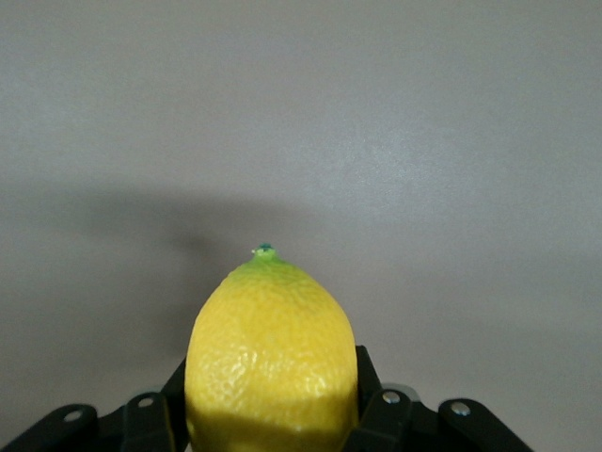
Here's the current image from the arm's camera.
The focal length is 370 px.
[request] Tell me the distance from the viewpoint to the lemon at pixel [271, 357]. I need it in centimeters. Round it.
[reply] approximately 11 cm
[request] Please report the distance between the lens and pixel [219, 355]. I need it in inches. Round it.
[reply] approximately 5 in
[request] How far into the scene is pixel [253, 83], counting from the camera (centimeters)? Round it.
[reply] approximately 25 cm
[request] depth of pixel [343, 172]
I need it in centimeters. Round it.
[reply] approximately 26 cm
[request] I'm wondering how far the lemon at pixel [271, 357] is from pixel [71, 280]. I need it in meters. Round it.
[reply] approximately 0.22 m
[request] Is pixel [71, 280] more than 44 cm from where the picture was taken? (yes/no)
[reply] no
